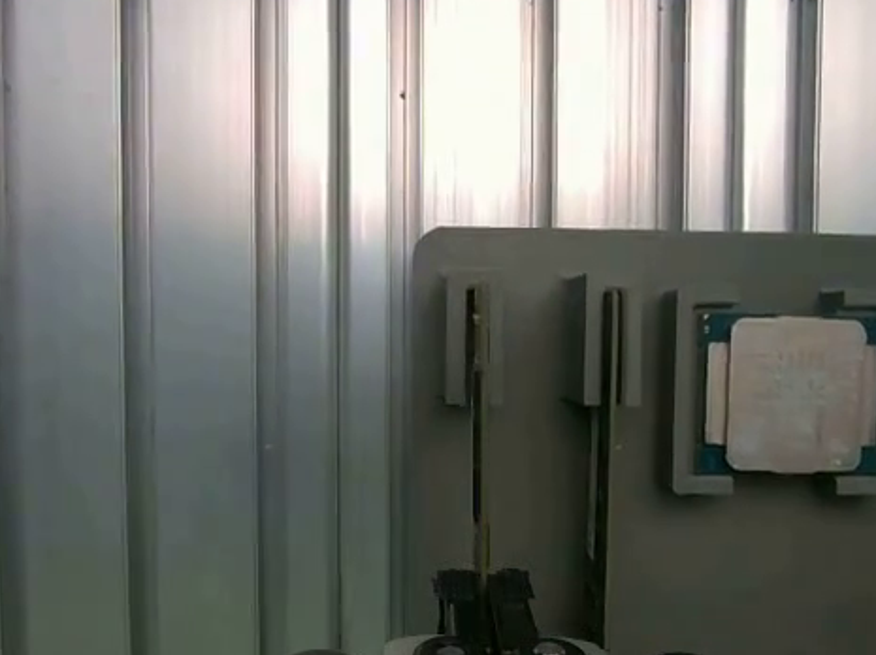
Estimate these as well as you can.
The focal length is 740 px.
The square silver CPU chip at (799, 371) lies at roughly 8.0 inches from the camera.
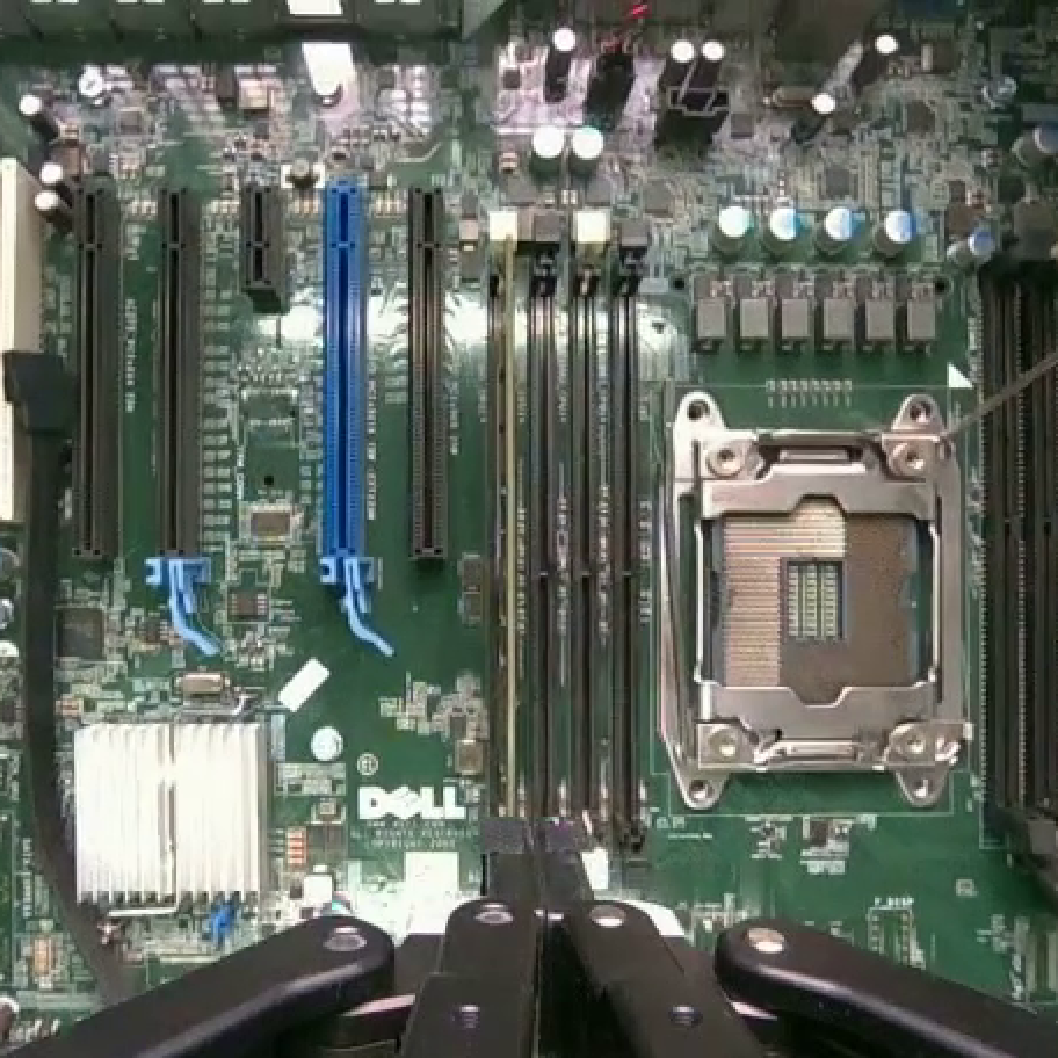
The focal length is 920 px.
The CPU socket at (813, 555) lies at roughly 8.9 inches from the camera.
